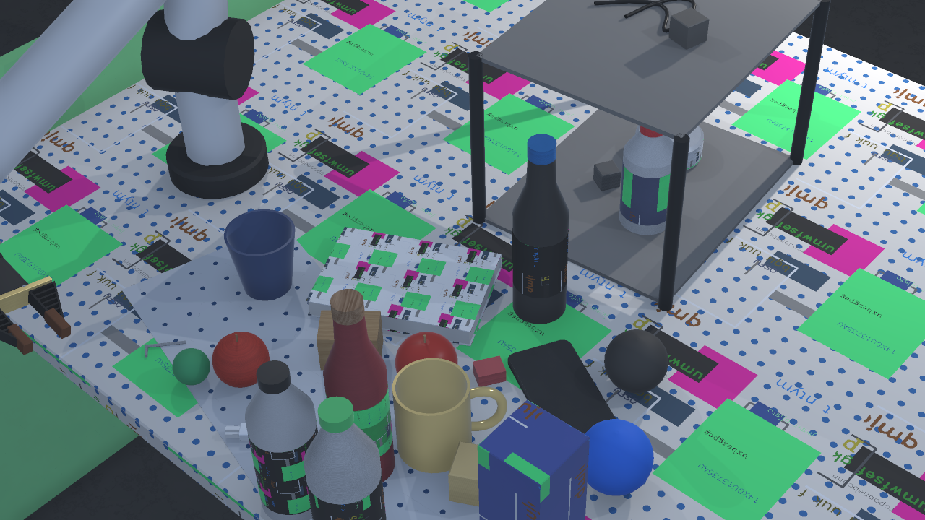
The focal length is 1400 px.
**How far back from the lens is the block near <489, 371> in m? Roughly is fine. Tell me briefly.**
Roughly 1.5 m.

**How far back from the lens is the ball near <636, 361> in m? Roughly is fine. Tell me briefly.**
Roughly 1.4 m.

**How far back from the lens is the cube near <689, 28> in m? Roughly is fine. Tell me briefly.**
Roughly 1.5 m.

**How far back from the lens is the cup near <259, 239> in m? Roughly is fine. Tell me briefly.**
Roughly 1.6 m.

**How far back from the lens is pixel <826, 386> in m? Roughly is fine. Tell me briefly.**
Roughly 1.5 m.

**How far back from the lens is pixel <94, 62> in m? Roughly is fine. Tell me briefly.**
Roughly 1.5 m.

